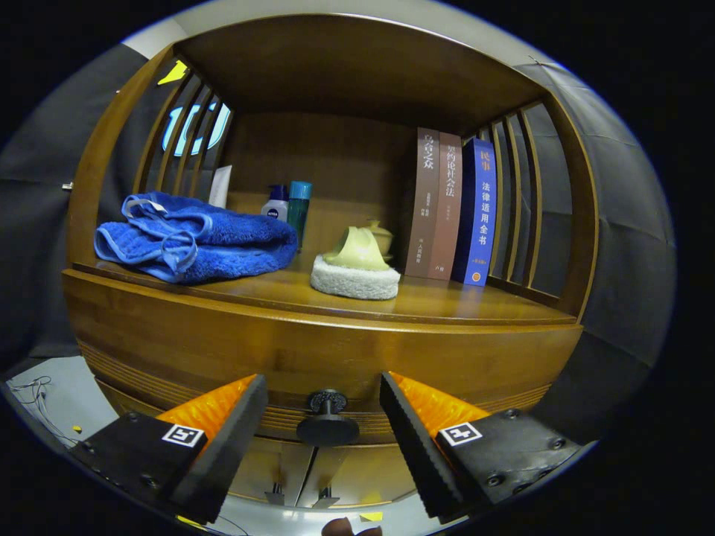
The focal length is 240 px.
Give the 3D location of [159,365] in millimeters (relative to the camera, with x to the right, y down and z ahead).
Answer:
(-142, 82, 119)

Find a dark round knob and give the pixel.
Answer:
(327, 418)

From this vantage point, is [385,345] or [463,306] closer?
[385,345]

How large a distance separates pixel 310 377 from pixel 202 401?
6.9 cm

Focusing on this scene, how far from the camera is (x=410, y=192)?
0.38 metres

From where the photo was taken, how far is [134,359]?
11.5cm

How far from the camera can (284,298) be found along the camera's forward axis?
154 mm

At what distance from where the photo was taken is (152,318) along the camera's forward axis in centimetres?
11.7

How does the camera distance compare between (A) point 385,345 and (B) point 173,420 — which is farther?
(A) point 385,345

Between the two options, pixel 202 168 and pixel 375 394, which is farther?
pixel 202 168

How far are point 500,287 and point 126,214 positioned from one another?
0.50 metres

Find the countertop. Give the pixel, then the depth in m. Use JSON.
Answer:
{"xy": [440, 301], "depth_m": 0.206}

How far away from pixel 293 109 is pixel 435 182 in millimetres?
369

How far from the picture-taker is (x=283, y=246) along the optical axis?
0.27 meters

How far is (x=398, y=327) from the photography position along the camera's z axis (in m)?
0.14

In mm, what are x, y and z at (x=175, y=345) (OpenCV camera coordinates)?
(-119, 58, 121)

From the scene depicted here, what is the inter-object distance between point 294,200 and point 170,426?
0.39 m

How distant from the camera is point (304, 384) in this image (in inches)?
5.28

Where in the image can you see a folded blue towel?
(194, 238)

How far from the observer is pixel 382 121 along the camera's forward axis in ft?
1.52
